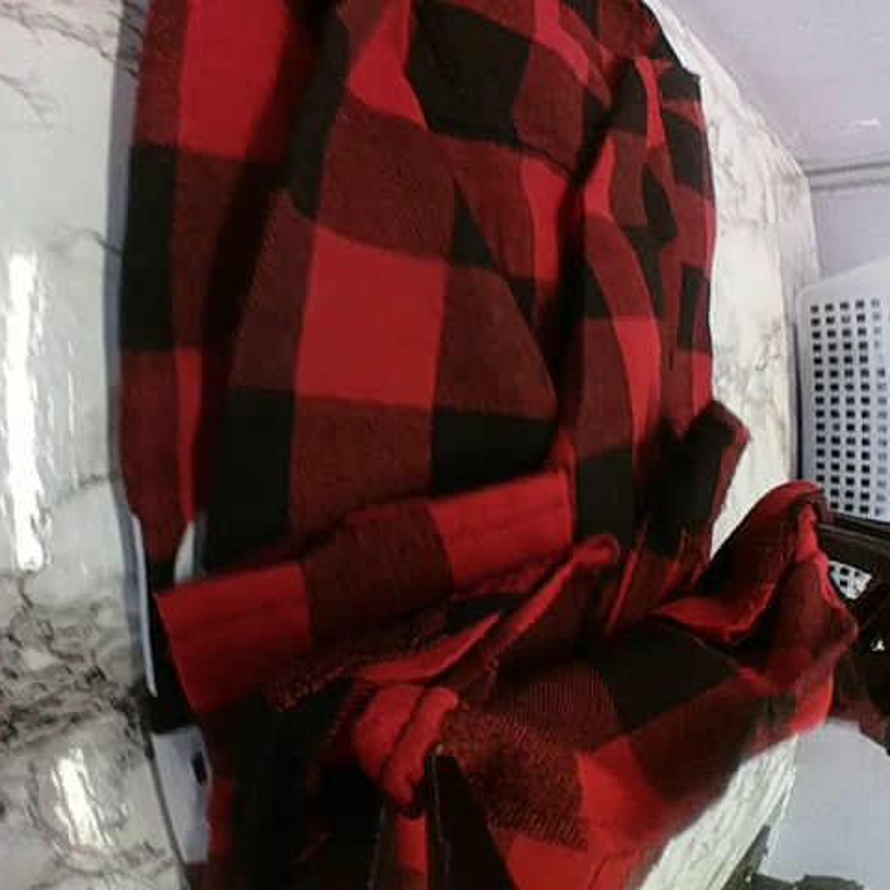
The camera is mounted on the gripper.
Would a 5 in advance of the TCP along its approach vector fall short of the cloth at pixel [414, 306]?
No

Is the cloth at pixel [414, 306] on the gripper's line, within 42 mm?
No

